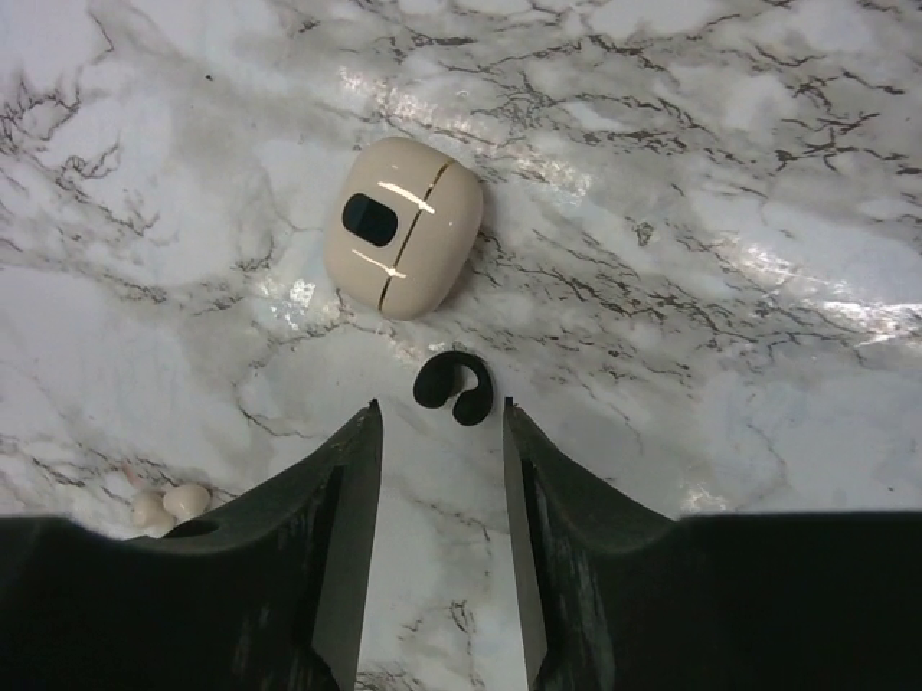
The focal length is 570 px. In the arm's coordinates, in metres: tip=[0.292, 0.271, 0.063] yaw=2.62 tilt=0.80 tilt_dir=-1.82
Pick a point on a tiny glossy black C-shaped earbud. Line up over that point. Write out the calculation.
Tiny glossy black C-shaped earbud: at (454, 389)
Spot straight below the gripper: (480, 393)
Error right in the image ≈ -0.011 m
Error up in the image ≈ 0.001 m
Image right, in the arm's axes = (cos(yaw), sin(yaw)) = (cos(2.62), sin(2.62)) = (-0.867, 0.498)
Image up, in the arm's axes = (-sin(yaw), cos(yaw)) = (-0.498, -0.867)
Move = error right * image right + error up * image up = -0.011 * (-0.867, 0.498) + 0.001 * (-0.498, -0.867) = (0.009, -0.006) m
Goal = tip + move = (0.292, 0.271) + (0.009, -0.006) = (0.301, 0.265) m
Length of the move = sqrt(0.009^2 + (-0.006)^2) = 0.011 m
Lined up to begin with (within 0.02 m)? 0.011 < 0.02, so yes
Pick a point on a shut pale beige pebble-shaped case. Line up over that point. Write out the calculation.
Shut pale beige pebble-shaped case: at (405, 222)
Spot straight below the gripper: (480, 393)
Error right in the image ≈ -0.017 m
Error up in the image ≈ 0.055 m
Image right, in the arm's axes = (cos(yaw), sin(yaw)) = (cos(2.62), sin(2.62)) = (-0.867, 0.498)
Image up, in the arm's axes = (-sin(yaw), cos(yaw)) = (-0.498, -0.867)
Move = error right * image right + error up * image up = -0.017 * (-0.867, 0.498) + 0.055 * (-0.498, -0.867) = (-0.013, -0.056) m
Goal = tip + move = (0.292, 0.271) + (-0.013, -0.056) = (0.279, 0.215) m
Length of the move = sqrt((-0.013)^2 + (-0.056)^2) = 0.057 m
Lined up to begin with (within 0.02 m)? 0.057 >= 0.02, so no
